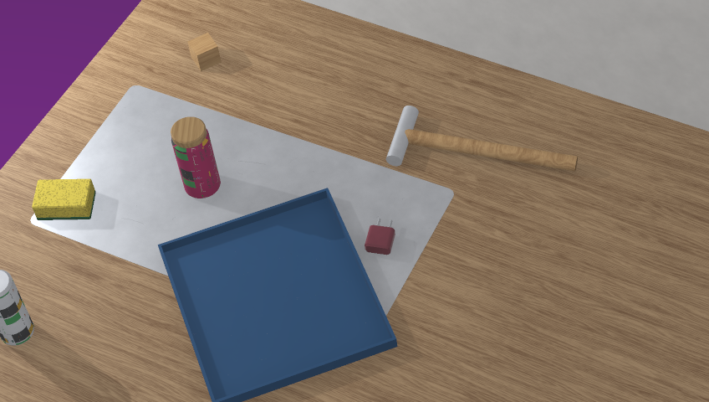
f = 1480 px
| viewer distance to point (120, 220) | 2.4m |
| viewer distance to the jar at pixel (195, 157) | 2.3m |
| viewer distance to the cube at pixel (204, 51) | 2.6m |
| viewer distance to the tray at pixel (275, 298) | 2.3m |
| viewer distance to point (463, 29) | 2.7m |
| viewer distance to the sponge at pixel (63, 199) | 2.4m |
